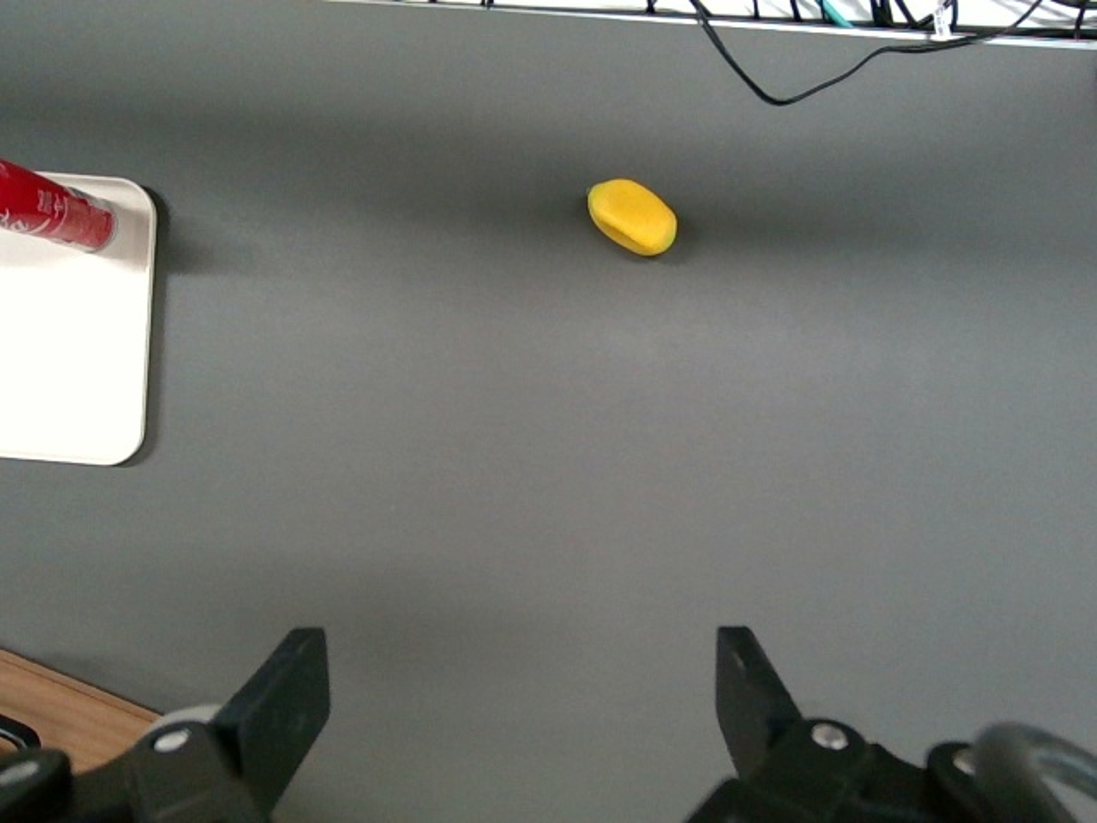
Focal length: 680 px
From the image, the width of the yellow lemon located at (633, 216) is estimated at 0.052 m.
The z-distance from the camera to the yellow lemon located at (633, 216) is 0.560 m.
